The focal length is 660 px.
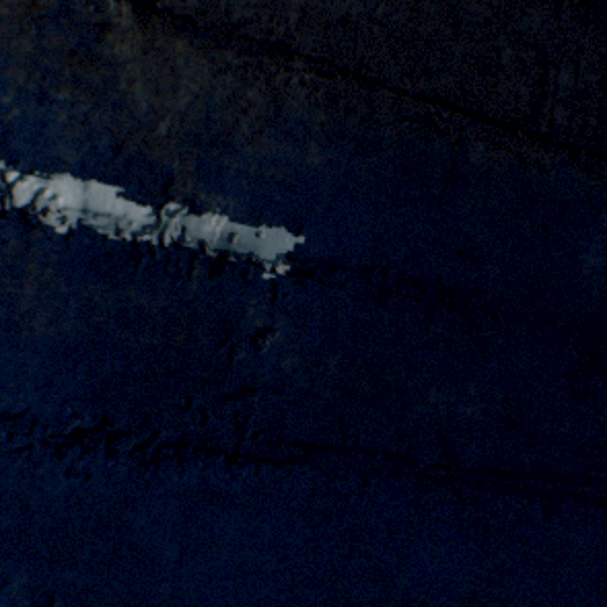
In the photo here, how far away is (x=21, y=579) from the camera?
39.3 inches

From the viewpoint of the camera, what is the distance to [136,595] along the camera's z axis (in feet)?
3.41

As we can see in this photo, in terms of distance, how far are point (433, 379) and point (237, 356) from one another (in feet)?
1.16

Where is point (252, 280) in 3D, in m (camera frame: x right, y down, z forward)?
(-0.08, -0.04, 1.09)

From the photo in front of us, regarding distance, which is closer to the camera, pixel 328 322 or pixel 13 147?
pixel 13 147

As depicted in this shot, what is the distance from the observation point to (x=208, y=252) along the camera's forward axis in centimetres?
107

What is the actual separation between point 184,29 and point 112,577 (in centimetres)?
86

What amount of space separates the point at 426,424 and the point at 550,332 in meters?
0.31

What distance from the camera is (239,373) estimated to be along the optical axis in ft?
3.55

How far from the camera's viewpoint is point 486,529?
1195 mm

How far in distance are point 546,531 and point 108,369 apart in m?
0.86

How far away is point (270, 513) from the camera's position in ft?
3.59

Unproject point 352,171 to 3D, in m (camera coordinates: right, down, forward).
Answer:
(0.09, -0.22, 1.13)

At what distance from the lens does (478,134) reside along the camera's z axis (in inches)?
46.9

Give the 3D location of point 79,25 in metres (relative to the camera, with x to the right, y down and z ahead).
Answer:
(-0.33, -0.41, 1.02)

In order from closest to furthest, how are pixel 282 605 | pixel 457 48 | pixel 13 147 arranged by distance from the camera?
pixel 13 147
pixel 282 605
pixel 457 48

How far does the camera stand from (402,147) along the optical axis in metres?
1.15

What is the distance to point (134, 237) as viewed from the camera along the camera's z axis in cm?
104

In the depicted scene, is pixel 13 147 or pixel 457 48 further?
pixel 457 48

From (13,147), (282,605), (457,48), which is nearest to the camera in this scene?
(13,147)

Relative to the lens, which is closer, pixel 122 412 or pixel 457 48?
pixel 122 412

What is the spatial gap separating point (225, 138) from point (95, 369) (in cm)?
41

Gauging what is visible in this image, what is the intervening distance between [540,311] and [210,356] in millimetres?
621
